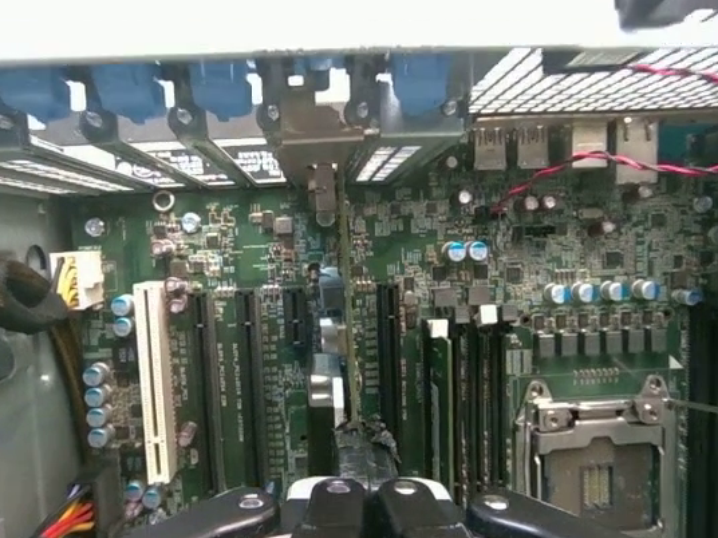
1. Which is further into the scene, point x=52, y=50 or point x=221, y=232?
point x=221, y=232
2. Of point x=221, y=87 and point x=245, y=248, which sits deeper in the scene?
point x=245, y=248
3. Estimate the distance that separates point x=638, y=221 and point x=285, y=101. Measure in mm. Digits only.
189
4. Point x=640, y=341 and point x=285, y=101: which of them is farther from the lens?
point x=640, y=341
5. From this vantage point, how far off is point x=638, y=221, in mm? Digits only.
243
6. What's the distance between point x=640, y=341 and point x=245, y=248, in mm? Digits only.
182
